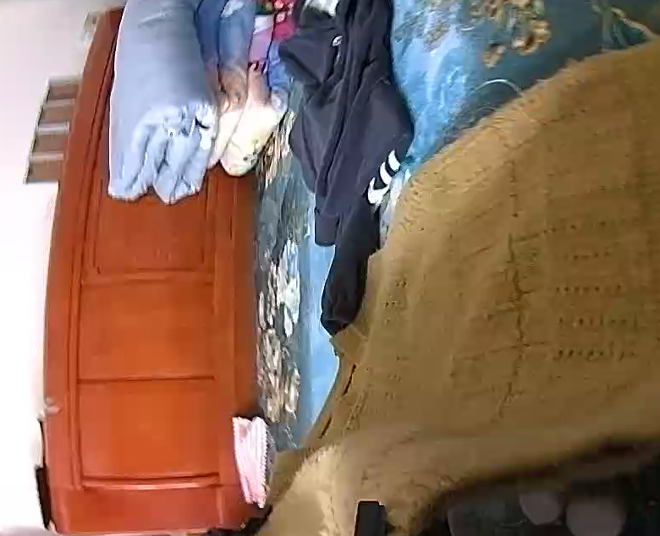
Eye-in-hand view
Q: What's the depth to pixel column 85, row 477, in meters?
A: Roughly 1.23 m.
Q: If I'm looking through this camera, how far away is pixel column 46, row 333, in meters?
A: About 1.31 m.
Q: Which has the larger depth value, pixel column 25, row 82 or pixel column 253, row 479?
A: Pixel column 25, row 82 is the more distant one.
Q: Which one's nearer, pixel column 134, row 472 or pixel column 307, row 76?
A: Pixel column 307, row 76, it seems.
